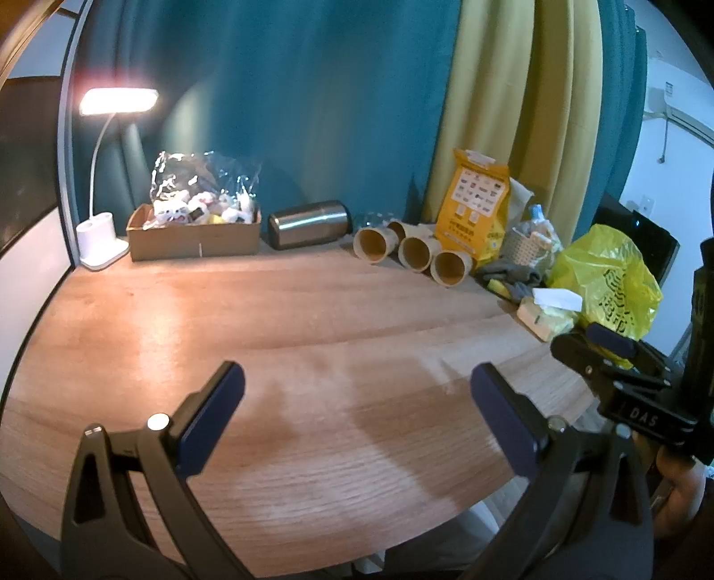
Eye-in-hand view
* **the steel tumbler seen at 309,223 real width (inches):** 3.3
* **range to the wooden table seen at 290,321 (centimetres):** 35.3
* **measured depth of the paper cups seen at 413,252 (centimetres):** 55.3
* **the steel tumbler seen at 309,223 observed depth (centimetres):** 51.3
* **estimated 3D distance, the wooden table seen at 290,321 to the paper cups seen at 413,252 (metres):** 0.310
